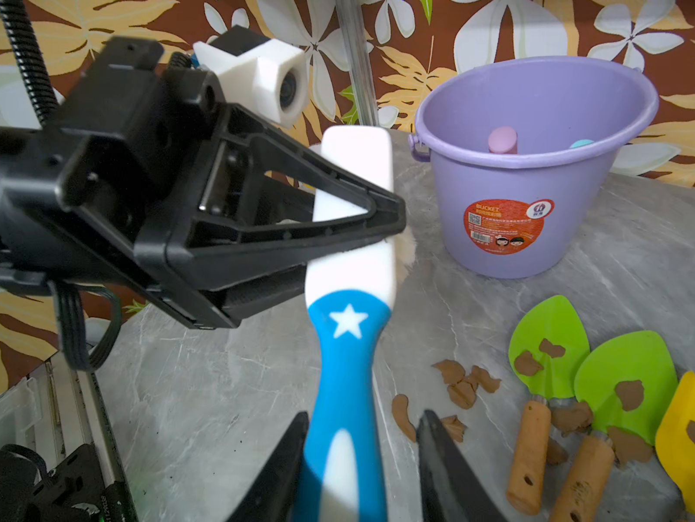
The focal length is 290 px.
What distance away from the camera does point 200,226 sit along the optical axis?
98mm

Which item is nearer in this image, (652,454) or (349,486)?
(349,486)

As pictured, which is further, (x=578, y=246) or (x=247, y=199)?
(x=578, y=246)

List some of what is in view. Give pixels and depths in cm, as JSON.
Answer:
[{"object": "counter", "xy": [217, 384], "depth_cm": 37.9}, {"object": "bucket", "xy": [532, 180], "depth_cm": 24.3}, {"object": "brush", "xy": [348, 316], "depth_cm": 10.3}]

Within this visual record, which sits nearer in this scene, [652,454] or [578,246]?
[652,454]

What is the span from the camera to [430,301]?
37.3 centimetres

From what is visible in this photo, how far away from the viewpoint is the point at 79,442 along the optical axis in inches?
14.82

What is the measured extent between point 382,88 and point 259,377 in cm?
63.9

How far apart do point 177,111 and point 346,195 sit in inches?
2.60

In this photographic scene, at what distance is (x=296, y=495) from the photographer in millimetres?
70

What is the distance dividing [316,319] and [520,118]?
1.309 ft

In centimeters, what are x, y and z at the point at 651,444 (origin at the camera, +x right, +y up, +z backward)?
(25.2, -14.2, -23.0)

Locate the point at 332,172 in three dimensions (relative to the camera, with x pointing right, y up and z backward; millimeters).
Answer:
(-6, 35, -127)

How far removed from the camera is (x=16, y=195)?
0.076 m

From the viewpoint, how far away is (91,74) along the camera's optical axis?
90mm

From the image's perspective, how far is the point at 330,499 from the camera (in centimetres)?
6.6

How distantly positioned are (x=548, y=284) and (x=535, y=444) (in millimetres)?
184

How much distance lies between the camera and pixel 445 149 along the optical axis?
26.3 centimetres
